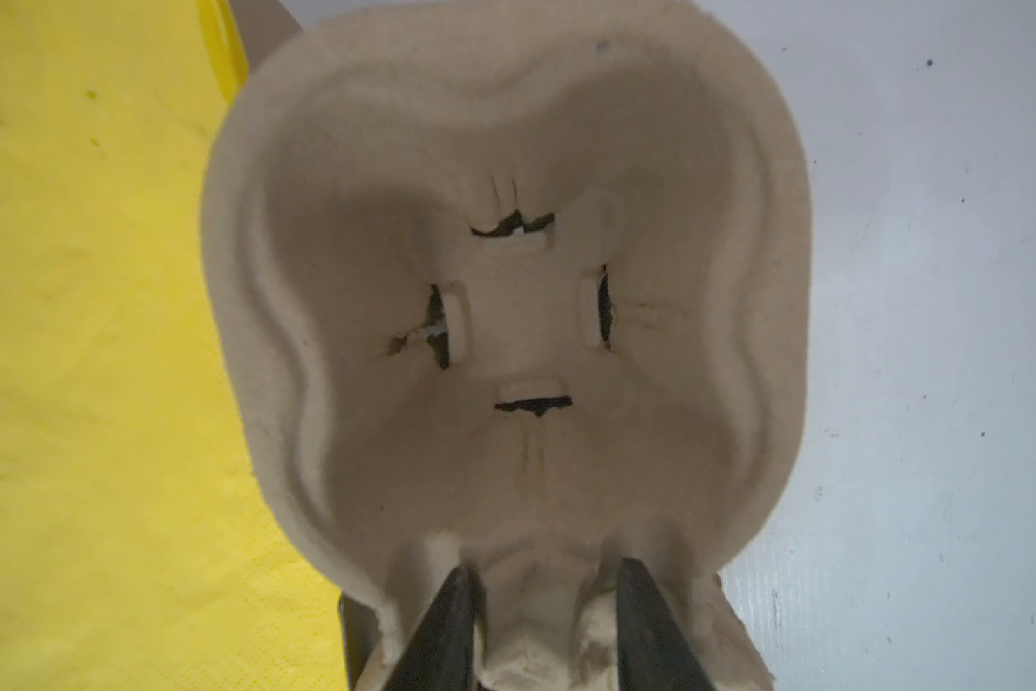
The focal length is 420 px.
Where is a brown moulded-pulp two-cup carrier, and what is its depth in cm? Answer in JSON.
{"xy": [508, 207], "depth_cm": 11.4}
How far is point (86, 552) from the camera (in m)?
0.114
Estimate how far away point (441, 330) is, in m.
0.132
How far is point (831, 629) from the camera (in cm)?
17.4
